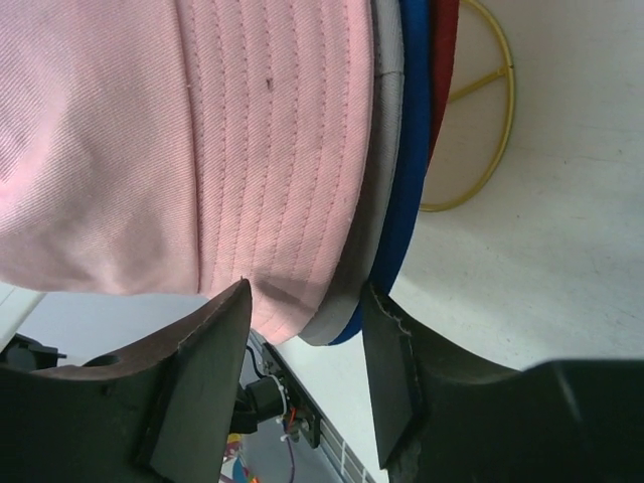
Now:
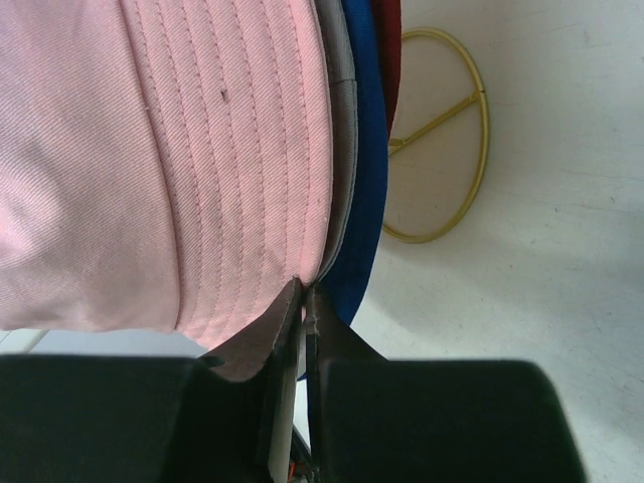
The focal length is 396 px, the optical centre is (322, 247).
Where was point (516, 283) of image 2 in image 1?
[522, 232]
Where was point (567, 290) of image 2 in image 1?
[570, 237]
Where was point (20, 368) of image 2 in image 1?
on the gripper
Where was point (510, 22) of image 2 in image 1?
out of view
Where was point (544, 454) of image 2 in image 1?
on the gripper
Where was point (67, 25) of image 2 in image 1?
out of view
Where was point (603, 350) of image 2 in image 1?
[600, 291]
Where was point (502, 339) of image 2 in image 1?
[506, 284]
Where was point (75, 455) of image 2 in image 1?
on the gripper
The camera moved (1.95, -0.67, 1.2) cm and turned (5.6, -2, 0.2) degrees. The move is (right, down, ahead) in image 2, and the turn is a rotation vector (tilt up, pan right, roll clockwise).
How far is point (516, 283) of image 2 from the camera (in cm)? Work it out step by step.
In image 1: (522, 232)
Lens distortion: small
With the camera's turn undone = (522, 232) rotated by (-5.6, 2, -0.2) degrees = (540, 270)
Parallax in x = 540 - 516 = 24 px
Pixels from centre = 540 - 322 = 218 px
Depth = (focal length × move right - pixels from centre × move ahead) / parallax = (396 × 1.95 - 218 × 1.2) / 24 = (772.2 - 261.6) / 24 = 510.6 / 24 = 21.3 cm
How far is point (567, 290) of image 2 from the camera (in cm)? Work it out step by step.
In image 1: (570, 237)
Lens distortion: small
With the camera's turn undone = (570, 237) rotated by (-5.6, 2, -0.2) degrees = (590, 275)
Parallax in x = 590 - 567 = 23 px
Pixels from centre = 590 - 322 = 268 px
Depth = (focal length × move right - pixels from centre × move ahead) / parallax = (396 × 1.95 - 268 × 1.2) / 23 = (772.2 - 321.6) / 23 = 450.6 / 23 = 19.6 cm
